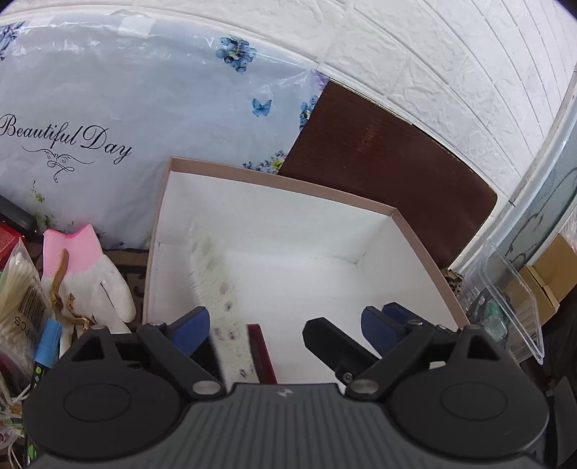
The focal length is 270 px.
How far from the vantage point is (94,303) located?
19.3 cm

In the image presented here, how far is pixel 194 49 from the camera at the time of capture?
6.52 inches

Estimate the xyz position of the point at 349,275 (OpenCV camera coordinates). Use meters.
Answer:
(0.095, 0.045, 0.390)

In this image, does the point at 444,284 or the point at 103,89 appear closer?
the point at 103,89

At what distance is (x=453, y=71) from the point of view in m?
0.262

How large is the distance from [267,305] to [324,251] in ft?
0.405

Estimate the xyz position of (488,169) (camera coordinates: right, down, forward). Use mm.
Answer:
(427, -161, 432)

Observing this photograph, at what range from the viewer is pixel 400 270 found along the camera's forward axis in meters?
0.331

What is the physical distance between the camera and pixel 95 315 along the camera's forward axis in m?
0.185

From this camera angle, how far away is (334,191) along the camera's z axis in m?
0.302

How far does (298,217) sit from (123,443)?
0.294 m

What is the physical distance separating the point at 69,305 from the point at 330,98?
0.313 meters

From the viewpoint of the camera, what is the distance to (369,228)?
1.179 ft

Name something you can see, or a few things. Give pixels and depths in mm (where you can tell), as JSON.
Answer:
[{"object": "dark red box", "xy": [263, 354], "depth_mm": 237}, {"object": "dark brown board", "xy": [379, 152], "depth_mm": 287}, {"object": "cotton swab pack", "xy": [18, 289]}, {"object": "open cardboard box", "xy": [289, 184], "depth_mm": 279}, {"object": "blue marker", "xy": [47, 343]}, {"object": "clear plastic container", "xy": [512, 299]}]

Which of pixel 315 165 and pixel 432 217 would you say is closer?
pixel 315 165

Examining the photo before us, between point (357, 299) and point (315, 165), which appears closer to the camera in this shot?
point (315, 165)

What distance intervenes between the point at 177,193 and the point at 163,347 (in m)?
0.201

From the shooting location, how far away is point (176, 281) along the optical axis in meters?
0.256
